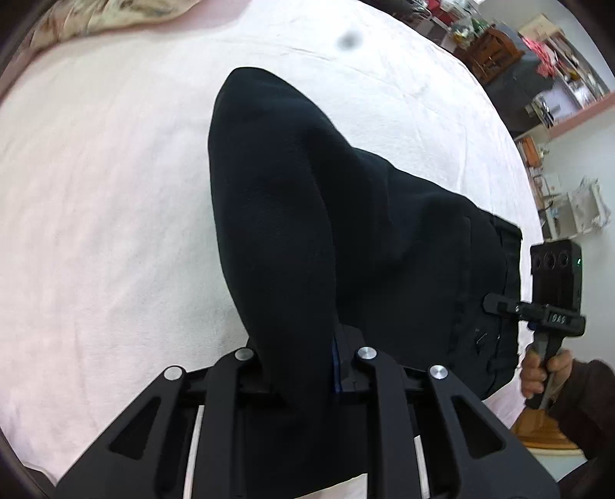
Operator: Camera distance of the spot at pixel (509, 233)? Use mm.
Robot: About 203 millimeters.
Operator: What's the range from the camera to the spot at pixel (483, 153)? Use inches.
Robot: 15.7 inches or so.
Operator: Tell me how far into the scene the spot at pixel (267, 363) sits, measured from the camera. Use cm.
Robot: It's roughly 7.4 centimeters from the lens.
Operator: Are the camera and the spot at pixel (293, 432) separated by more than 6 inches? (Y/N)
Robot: N.
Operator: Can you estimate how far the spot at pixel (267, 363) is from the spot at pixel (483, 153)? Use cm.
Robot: It's about 59.6 centimeters.
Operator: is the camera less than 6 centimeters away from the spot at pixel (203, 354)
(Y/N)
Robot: N.
